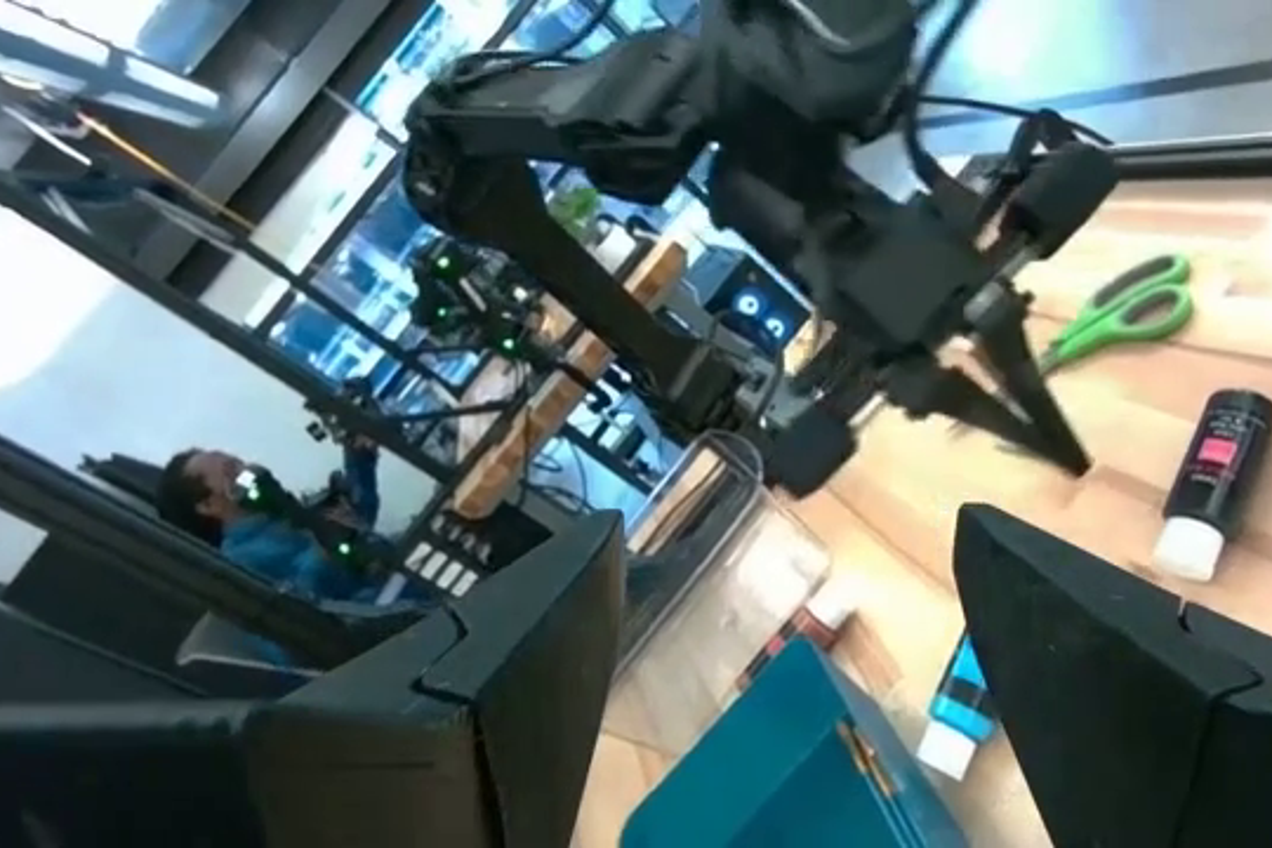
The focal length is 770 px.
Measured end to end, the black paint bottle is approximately 10 cm.
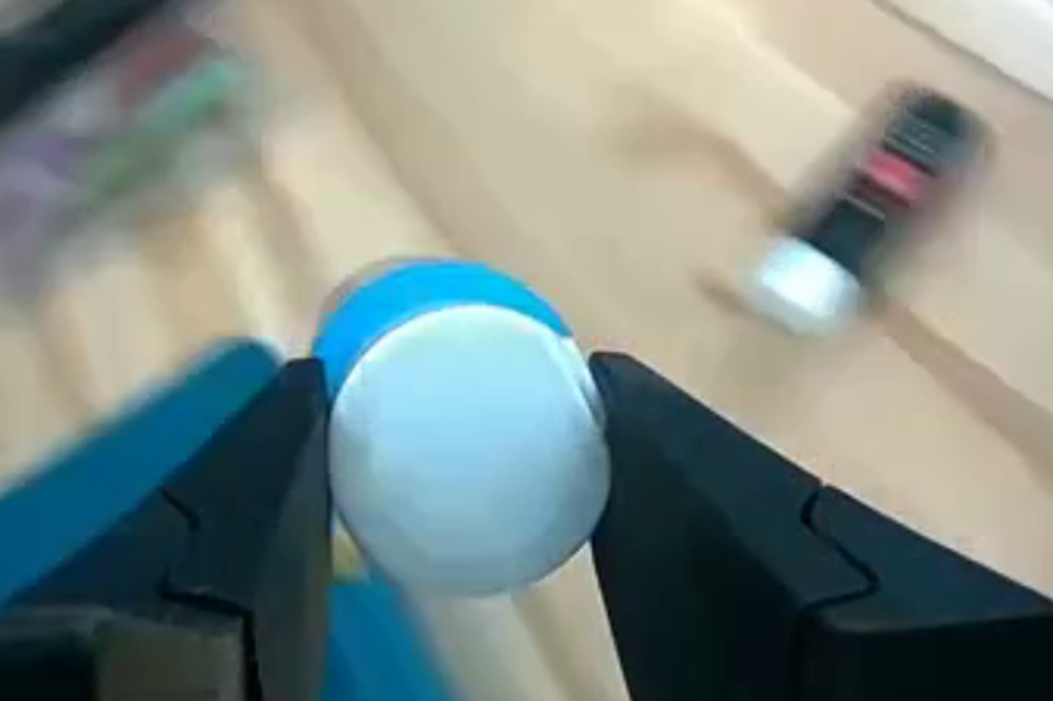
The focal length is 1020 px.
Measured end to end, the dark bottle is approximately 10 cm.
